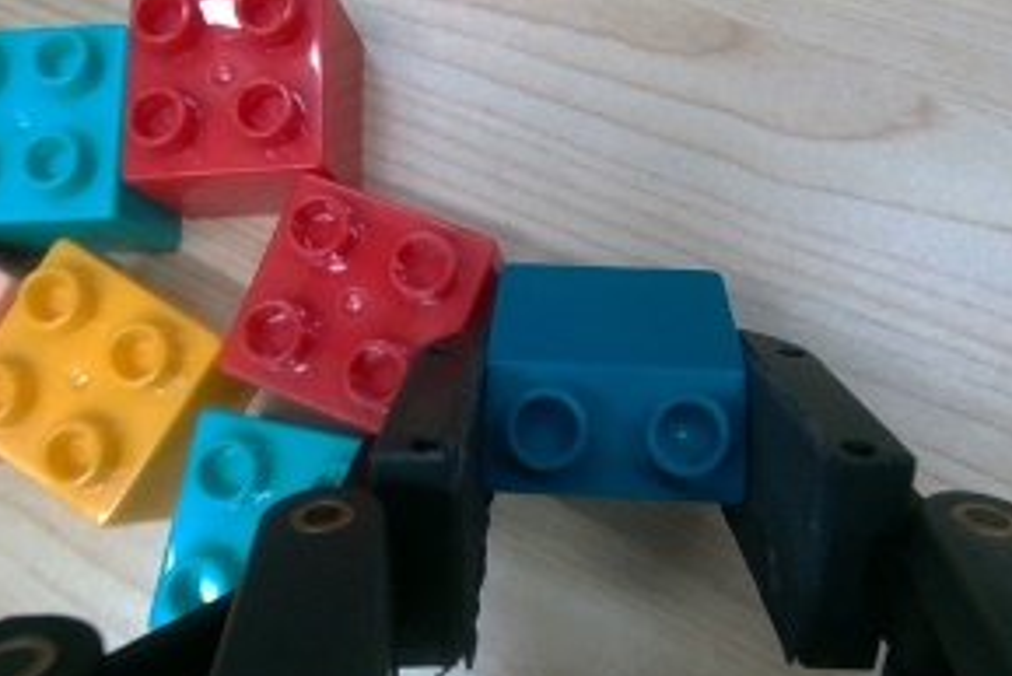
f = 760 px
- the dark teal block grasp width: 1 inch.
